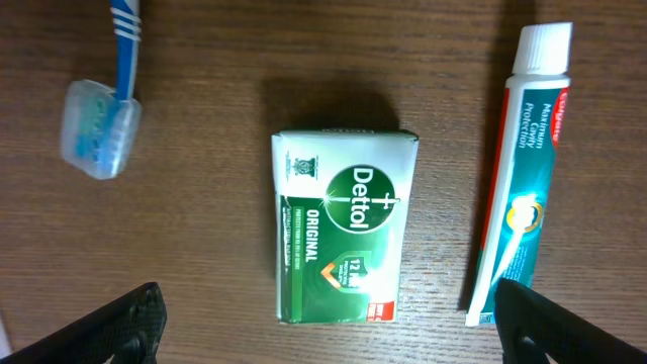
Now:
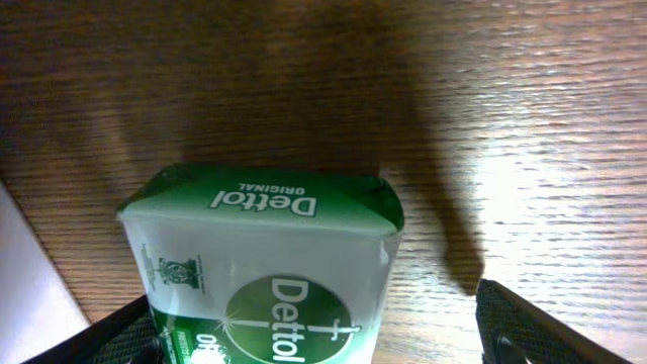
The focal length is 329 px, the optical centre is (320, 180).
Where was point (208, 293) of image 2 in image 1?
moved
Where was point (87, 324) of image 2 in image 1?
[5, 347]
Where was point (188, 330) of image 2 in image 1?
moved
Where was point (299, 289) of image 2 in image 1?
moved
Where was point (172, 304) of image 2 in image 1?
moved
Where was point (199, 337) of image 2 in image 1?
moved
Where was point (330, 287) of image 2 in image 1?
moved
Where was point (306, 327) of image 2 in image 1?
moved
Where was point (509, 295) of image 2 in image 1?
on the gripper
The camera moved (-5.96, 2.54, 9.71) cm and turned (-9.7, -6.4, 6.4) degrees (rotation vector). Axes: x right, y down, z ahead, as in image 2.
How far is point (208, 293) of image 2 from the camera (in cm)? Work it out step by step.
Match in image 1: it moved, so can't triangulate
Depth: about 6.9 cm
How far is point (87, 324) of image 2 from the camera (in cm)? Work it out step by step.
Match in image 1: (5, 347)
Lens distortion: small
Corrected for the turn = (5, 347) rotated by (9.7, 6.4, -6.4) degrees = (101, 297)
Shift in y = 297 - 324 = -27 px
Pixels from centre = 297 - 180 = 117 px
Depth = (focal length * move down - pixels from centre * move ahead) / shift = (329 * 2.54 - 117 * 9.71) / (-27) = (835.66 - 1136.07) / (-27) = -300.41 / (-27) = 11.1 cm
